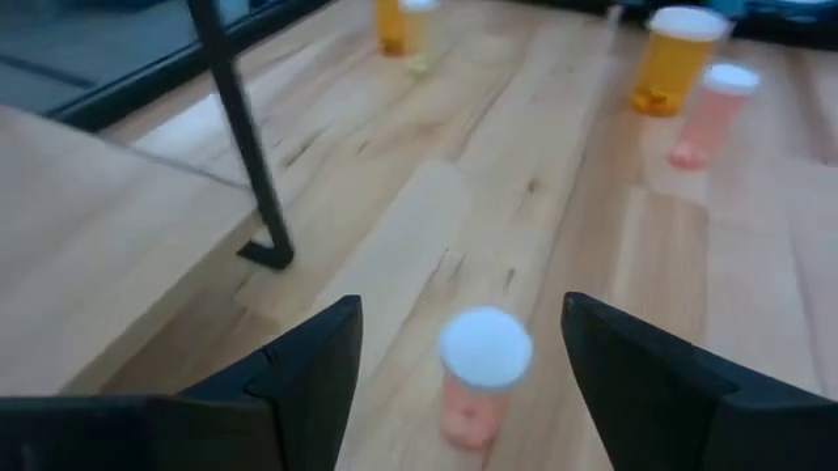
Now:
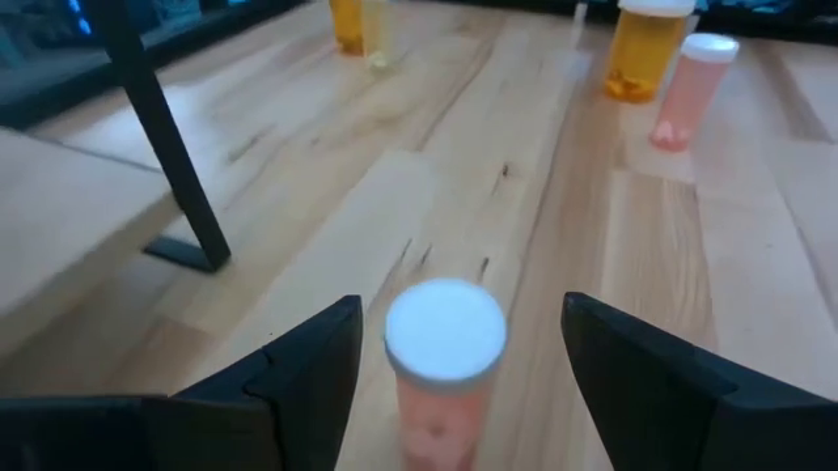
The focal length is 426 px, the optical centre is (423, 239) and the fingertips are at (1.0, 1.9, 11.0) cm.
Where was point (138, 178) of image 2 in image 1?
[226, 196]
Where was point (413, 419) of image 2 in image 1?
[455, 406]
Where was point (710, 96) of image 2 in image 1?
[728, 122]
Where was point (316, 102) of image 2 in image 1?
[361, 106]
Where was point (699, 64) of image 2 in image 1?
[720, 96]
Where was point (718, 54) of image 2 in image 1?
[738, 88]
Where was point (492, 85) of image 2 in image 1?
[526, 92]
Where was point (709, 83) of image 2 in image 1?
[728, 112]
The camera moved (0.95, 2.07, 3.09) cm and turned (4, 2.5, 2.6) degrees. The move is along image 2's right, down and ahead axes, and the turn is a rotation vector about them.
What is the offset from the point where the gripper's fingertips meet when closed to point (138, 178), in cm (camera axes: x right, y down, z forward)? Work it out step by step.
Same point in image 1: (226, 196)
Lens distortion: small
Corrected for the turn = (226, 196) rotated by (-4, -2.5, -2.6) degrees = (203, 235)
Disparity in x = 203 - 138 = 65 px
Pixels from centre = 203 - 423 = -220 px
Depth = (focal length * move right - pixels from centre * move ahead) / disparity = (426 * 0.95 - (-220) * 3.09) / 65 = (404.7 - (-679.8)) / 65 = 1084.5 / 65 = 16.7 cm
Right of the camera: about -11.4 cm
Down from the camera: about -2.4 cm
From the fingertips = (right, down, depth) - fingertips = (-11.4, -2.4, 16.7) - (1.0, 1.9, 11.0) = (-12.4, -4.3, 5.7) cm
Between the fingers? no
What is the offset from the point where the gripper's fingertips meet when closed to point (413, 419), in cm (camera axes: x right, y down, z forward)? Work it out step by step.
Same point in image 1: (455, 406)
Lens distortion: small
Corrected for the turn = (455, 406) rotated by (-4, -2.5, -2.6) degrees = (445, 440)
Disparity in x = 445 - 413 = 32 px
Pixels from centre = 445 - 423 = 22 px
Depth = (focal length * move right - pixels from centre * move ahead) / disparity = (426 * 0.95 - 22 * 3.09) / 32 = (404.7 - 67.98) / 32 = 336.72 / 32 = 10.5 cm
Right of the camera = (x - centre x) * depth / focal length = (413 - 423) * 10.5 / 426 = -0.2 cm
Down from the camera = (y - centre y) * depth / focal length = (419 - 239) * 10.5 / 426 = 4.4 cm
From the fingertips = (right, down, depth) - fingertips = (-0.2, 4.4, 10.5) - (1.0, 1.9, 11.0) = (-1.2, 2.5, -0.5) cm
Between the fingers? no
